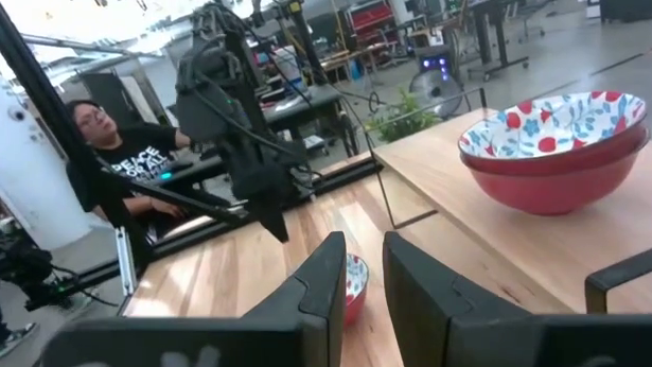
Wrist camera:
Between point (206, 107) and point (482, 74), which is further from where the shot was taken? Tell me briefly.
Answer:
Looks like point (482, 74).
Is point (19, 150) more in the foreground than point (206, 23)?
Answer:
No
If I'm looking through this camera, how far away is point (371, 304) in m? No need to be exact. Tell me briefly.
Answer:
Around 0.5m.
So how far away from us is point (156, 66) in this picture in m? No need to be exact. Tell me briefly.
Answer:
Approximately 4.2m.
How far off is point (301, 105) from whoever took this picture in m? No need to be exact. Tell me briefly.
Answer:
About 1.3m.
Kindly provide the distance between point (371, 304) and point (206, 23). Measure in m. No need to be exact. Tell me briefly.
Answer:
Estimated: 0.5m.
